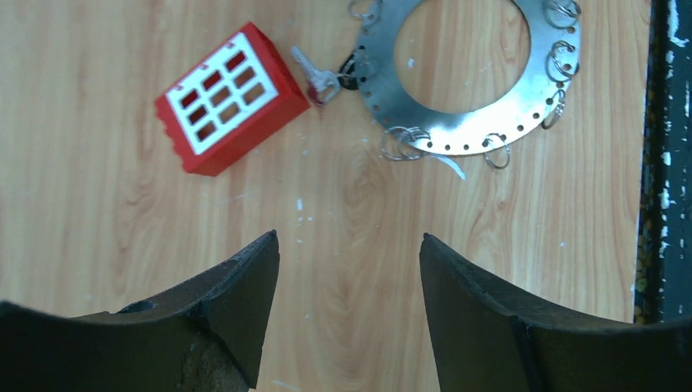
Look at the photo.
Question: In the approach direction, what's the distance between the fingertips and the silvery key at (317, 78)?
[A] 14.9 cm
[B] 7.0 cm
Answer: A

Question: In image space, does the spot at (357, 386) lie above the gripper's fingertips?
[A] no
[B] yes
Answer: A

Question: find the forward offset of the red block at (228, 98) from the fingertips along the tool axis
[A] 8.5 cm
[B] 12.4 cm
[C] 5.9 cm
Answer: B

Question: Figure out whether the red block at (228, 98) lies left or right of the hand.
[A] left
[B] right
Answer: A

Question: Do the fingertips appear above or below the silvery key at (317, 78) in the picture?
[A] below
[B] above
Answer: A

